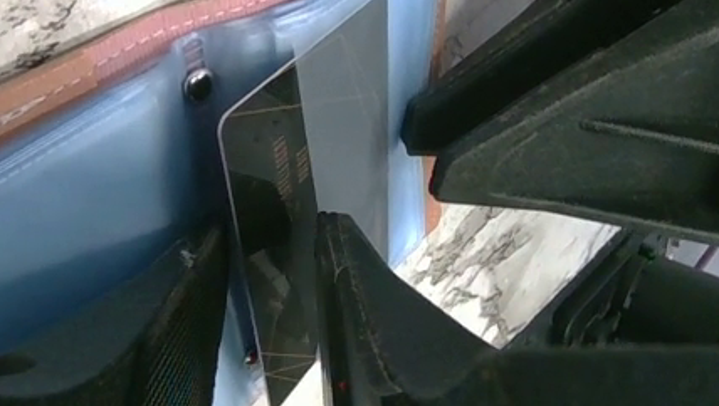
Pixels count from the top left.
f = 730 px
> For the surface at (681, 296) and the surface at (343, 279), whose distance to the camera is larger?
the surface at (681, 296)
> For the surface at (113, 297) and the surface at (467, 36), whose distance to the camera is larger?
the surface at (467, 36)
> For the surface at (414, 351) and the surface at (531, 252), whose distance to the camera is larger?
the surface at (531, 252)
